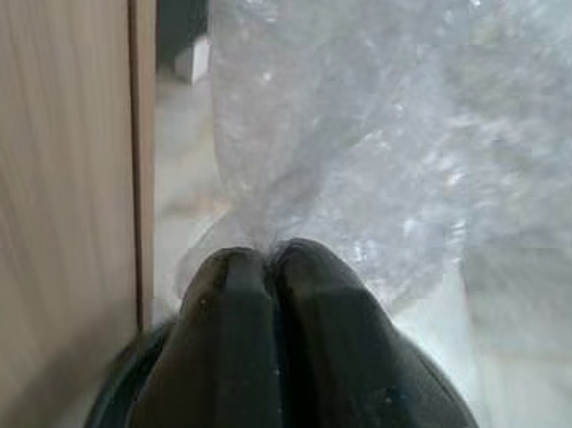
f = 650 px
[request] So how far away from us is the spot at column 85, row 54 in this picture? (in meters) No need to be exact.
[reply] 0.33 m or so.
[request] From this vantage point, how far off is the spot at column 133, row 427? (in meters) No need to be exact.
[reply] Roughly 0.07 m.
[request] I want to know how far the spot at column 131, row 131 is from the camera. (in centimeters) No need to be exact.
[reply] 42 cm from the camera.
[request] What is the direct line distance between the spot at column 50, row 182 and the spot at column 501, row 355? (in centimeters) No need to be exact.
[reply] It comes to 68 cm.
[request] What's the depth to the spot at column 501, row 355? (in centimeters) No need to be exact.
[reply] Its depth is about 87 cm.
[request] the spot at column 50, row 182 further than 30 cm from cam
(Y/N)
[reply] Y
